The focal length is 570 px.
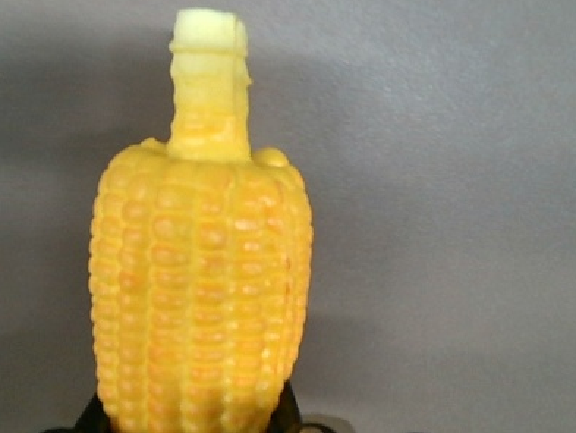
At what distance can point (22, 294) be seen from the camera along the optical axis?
16.2 centimetres

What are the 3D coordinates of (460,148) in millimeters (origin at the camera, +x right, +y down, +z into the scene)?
(49, -19, 164)

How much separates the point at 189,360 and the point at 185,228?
0.089 ft

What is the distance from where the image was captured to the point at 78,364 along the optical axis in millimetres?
168

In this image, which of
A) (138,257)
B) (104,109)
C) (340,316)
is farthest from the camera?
(340,316)

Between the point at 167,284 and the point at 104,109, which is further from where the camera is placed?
the point at 104,109

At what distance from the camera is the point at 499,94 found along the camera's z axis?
6.36 inches

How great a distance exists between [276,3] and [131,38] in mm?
40

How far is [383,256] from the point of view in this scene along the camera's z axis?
0.556ft

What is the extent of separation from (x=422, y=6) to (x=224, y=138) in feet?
0.24

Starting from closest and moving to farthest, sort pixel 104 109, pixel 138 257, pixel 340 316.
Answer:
pixel 138 257 → pixel 104 109 → pixel 340 316

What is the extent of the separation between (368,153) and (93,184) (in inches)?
3.08

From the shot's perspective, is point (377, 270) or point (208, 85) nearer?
point (208, 85)

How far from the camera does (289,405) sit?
0.444 feet

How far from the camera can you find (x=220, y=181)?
114mm

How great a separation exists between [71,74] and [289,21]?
0.06 metres

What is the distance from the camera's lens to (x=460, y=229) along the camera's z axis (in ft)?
0.56

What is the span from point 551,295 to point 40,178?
154 mm

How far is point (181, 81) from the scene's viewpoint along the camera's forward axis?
0.12 meters

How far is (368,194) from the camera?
0.540 feet

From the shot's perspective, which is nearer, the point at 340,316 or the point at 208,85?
the point at 208,85

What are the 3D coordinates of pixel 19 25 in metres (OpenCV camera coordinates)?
(-0.072, -0.051, 0.144)

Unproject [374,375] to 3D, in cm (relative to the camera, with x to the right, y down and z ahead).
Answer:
(2.6, 4.8, 17.8)
